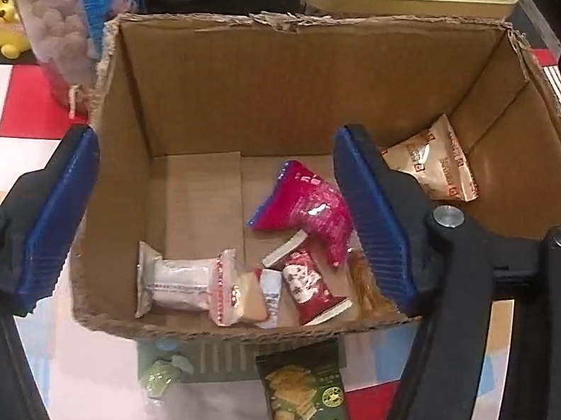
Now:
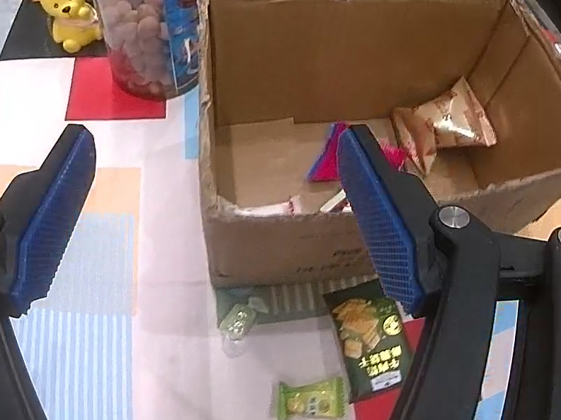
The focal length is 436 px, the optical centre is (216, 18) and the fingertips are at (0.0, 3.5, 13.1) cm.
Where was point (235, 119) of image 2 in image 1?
[170, 150]
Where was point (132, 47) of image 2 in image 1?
[60, 63]
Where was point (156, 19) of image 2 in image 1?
[82, 35]
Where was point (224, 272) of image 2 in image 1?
[149, 322]
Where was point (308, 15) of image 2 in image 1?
[248, 46]
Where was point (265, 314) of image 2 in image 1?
[190, 373]
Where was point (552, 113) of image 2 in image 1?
[545, 173]
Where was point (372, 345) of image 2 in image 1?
[306, 417]
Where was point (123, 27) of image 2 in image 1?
[48, 41]
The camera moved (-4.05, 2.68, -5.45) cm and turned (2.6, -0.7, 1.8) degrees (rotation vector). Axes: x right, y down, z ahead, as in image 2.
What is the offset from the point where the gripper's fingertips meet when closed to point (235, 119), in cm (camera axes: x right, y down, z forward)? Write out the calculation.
Same point in image 1: (170, 150)
Lens distortion: small
Corrected for the turn = (170, 150) rotated by (-2.6, 0.7, -1.8) degrees = (179, 173)
Parallax in x = 179 − 235 = -56 px
Pixels from centre = 179 − 216 = -37 px
Depth = (focal length × move right − pixels from centre × move ahead) ÷ parallax = (436 × (-4.05) − (-37) × (-5.45)) ÷ (-56) = (-1765.8 − 201.65) ÷ (-56) = -1967.45 ÷ (-56) = 35.1 cm
Right of the camera ≈ 1.6 cm
Down from the camera ≈ 8.3 cm
Offset = (right, down, depth) − fingertips = (1.6, 8.3, 35.1) − (0.0, 3.5, 13.1) = (1.6, 4.8, 22.0) cm
Between the fingers? no
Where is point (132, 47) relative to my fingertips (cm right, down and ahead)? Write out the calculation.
Same point in image 1: (60, 63)
Lens distortion: too large to triangulate
Depth by eye ≈ 36.1 cm
Right of the camera = (x − centre x) × depth ÷ focal length = (132 − 216) × 36.1 ÷ 436 = -7.0 cm
Down from the camera = (y − centre y) × depth ÷ focal length = (47 − 18) × 36.1 ÷ 436 = 2.4 cm
Offset = (right, down, depth) − fingertips = (-7.0, 2.4, 36.1) − (0.0, 3.5, 13.1) = (-7.0, -1.1, 23.0) cm
Between the fingers? no
